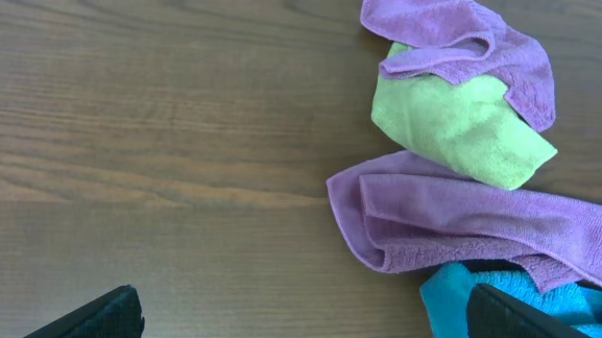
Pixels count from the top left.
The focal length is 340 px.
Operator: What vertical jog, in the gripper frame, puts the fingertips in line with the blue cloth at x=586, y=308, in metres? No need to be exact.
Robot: Down 0.15 m.
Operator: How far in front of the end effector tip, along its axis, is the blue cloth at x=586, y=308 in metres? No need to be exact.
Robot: 0.15 m.
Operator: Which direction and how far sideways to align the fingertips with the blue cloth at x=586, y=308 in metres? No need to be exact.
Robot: Right 0.25 m.
